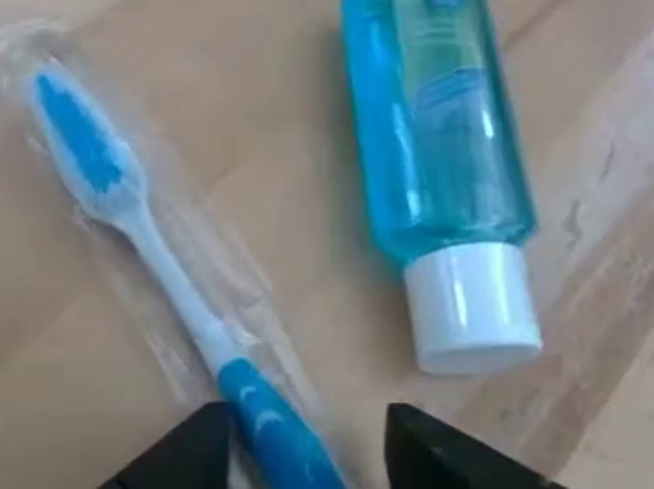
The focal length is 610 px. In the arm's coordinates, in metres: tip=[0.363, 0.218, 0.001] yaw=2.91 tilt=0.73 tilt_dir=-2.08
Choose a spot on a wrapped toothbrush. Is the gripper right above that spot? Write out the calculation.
Wrapped toothbrush: at (208, 340)
Going straight down, the gripper lands at: (304, 425)
Offset right in the image ≈ -0.019 m
Offset up in the image ≈ 0.013 m
Image right, in the arm's axes = (cos(yaw), sin(yaw)) = (cos(2.91), sin(2.91)) = (-0.973, 0.230)
Image up, in the arm's axes = (-sin(yaw), cos(yaw)) = (-0.230, -0.973)
Move = offset right × image right + offset up × image up = -0.019 × (-0.973, 0.230) + 0.013 × (-0.230, -0.973) = (0.015, -0.017) m
Target = tip + move = (0.363, 0.218) + (0.015, -0.017) = (0.378, 0.201) m
Length of the move = √(0.015² + (-0.017)²) = 0.023 m
Lined up (within 0.02 m)? 0.023 ≥ 0.02, so no
